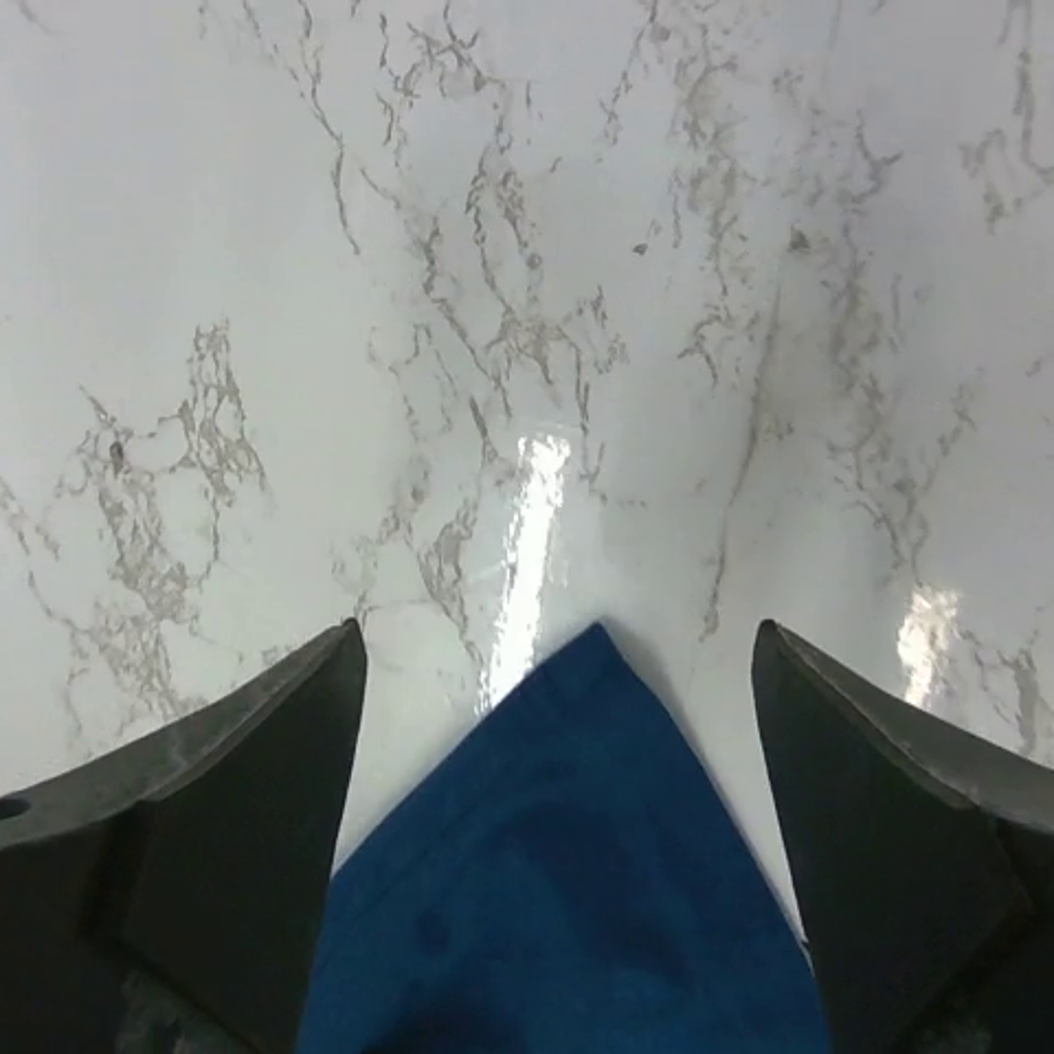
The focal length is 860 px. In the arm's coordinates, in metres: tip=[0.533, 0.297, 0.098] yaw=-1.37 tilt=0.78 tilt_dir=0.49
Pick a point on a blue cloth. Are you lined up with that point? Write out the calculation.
Blue cloth: at (563, 894)
Where the gripper would land if lowered vertically: (638, 575)
Gap right in the picture ≈ -0.020 m
Gap up in the picture ≈ -0.090 m
Picture right, in the arm's axes = (cos(yaw), sin(yaw)) = (cos(-1.37), sin(-1.37)) = (0.199, -0.980)
Picture up, in the arm's axes = (-sin(yaw), cos(yaw)) = (0.980, 0.199)
Move = gap right · picture right + gap up · picture up = -0.020 · (0.199, -0.980) + (-0.090) · (0.980, 0.199) = (-0.092, 0.002) m
New position = tip + move = (0.533, 0.297) + (-0.092, 0.002) = (0.441, 0.299) m
Distance to move = √((-0.092)² + 0.002²) = 0.092 m
Lined up (within 0.02 m)? 0.092 ≥ 0.02, so no
